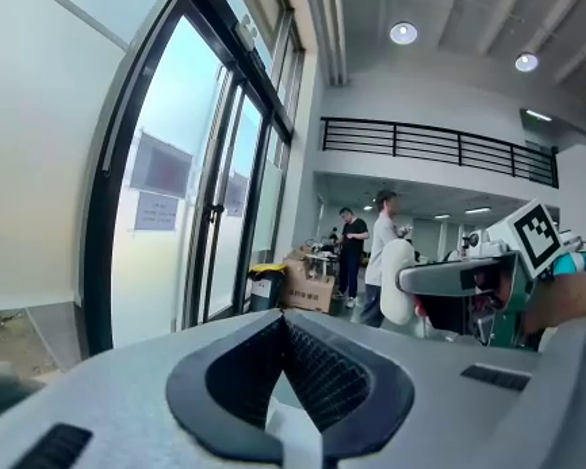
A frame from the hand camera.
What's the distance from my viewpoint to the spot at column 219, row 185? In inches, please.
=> About 61.2 in
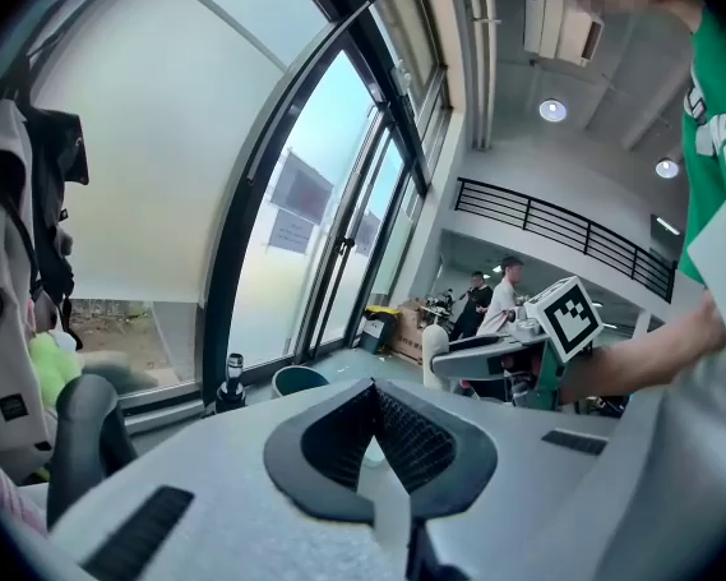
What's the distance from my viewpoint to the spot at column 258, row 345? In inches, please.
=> About 47.9 in
